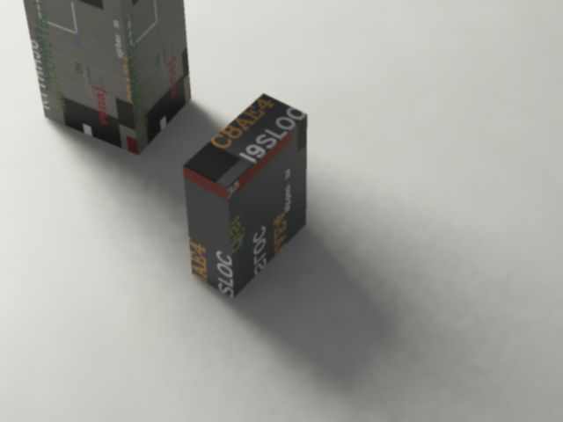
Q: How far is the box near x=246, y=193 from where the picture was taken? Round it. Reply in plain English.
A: The depth at the box near x=246, y=193 is 69 centimetres.
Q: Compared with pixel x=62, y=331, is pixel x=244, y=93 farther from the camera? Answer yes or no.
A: yes
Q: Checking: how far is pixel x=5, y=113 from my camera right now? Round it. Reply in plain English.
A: From the viewpoint of this photo, pixel x=5, y=113 is 84 centimetres away.
